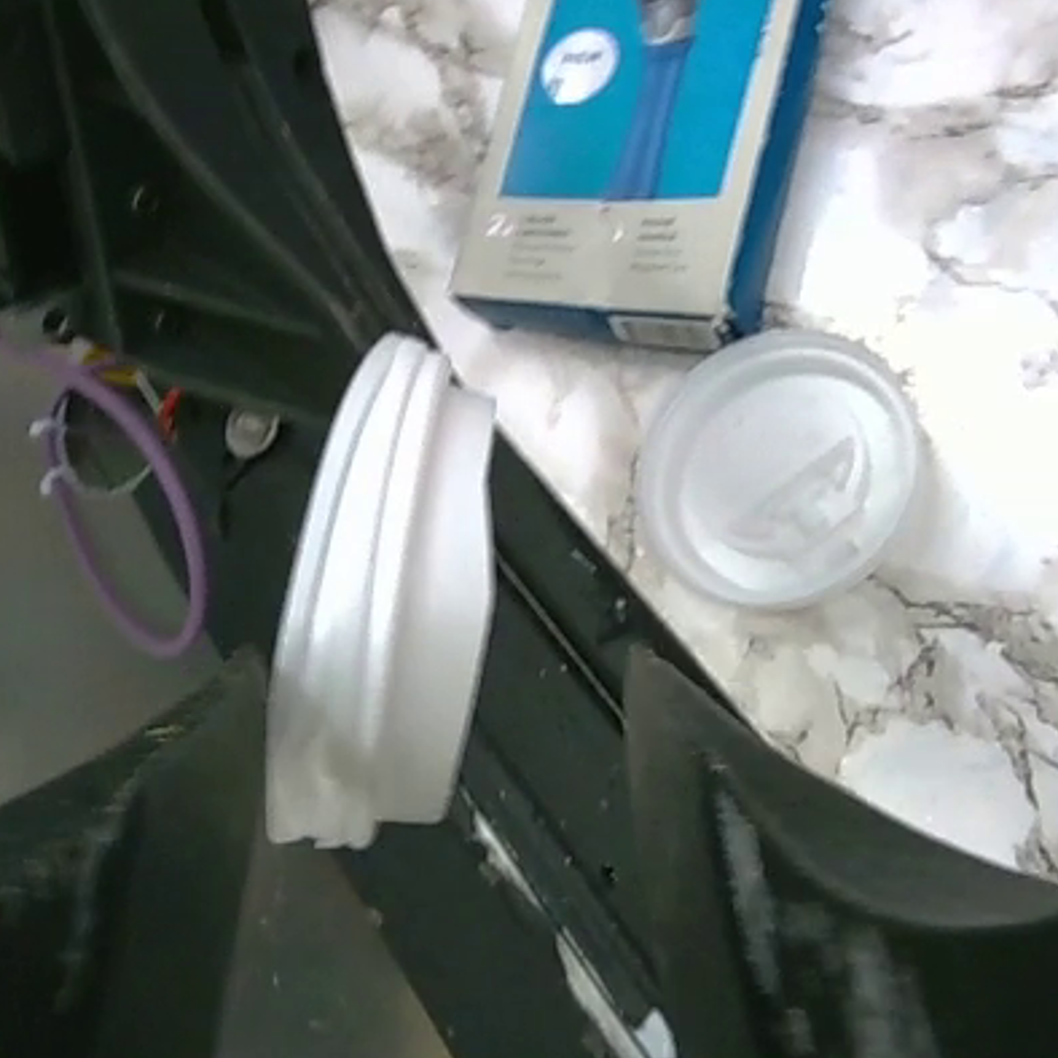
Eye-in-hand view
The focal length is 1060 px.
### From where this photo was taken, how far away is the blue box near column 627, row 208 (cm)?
Around 37.1 cm

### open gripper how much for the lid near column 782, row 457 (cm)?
Around 8.7 cm

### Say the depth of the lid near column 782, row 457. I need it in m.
Around 0.347 m

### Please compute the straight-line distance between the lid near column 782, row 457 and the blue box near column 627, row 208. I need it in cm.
Around 10.5 cm

